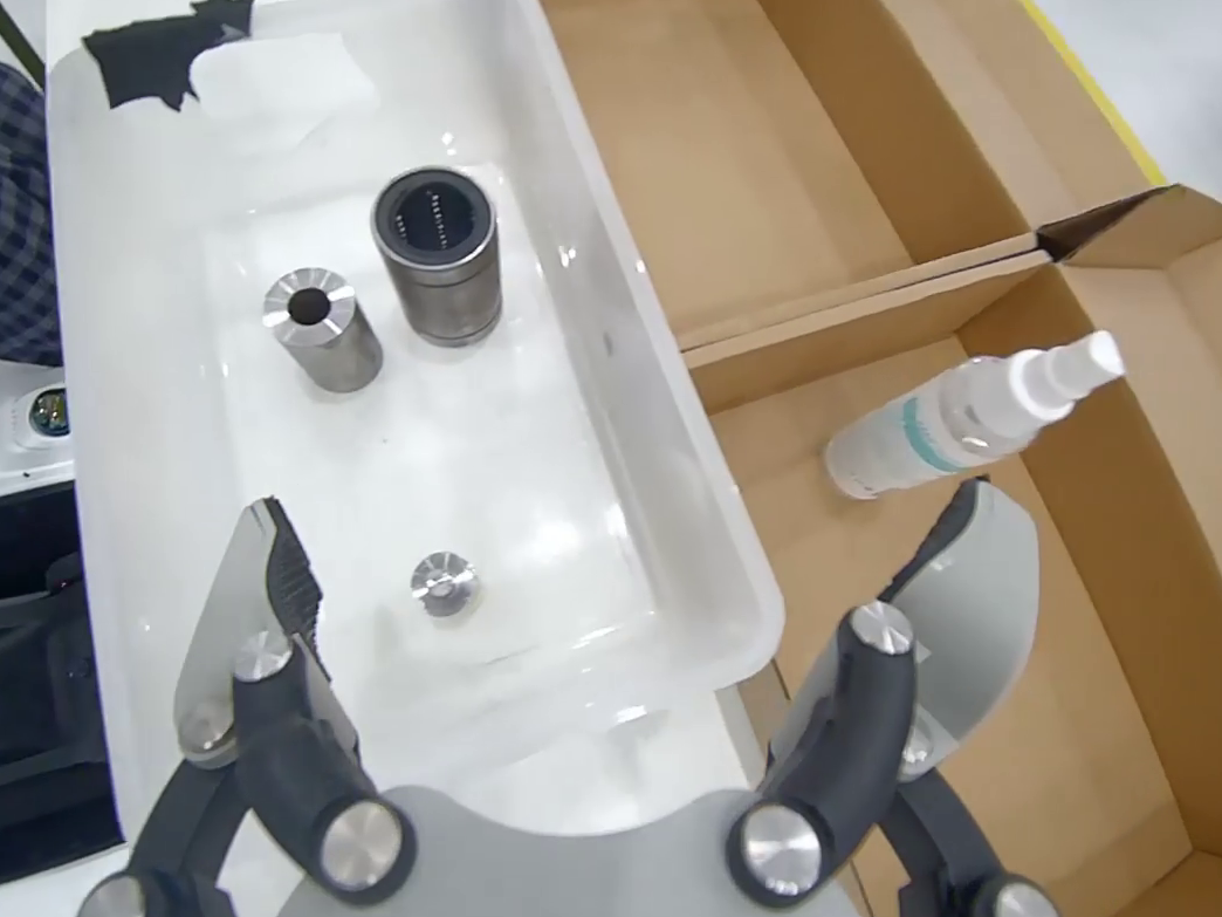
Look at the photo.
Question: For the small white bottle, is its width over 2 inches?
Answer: Nope

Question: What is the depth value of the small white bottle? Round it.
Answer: 8 inches

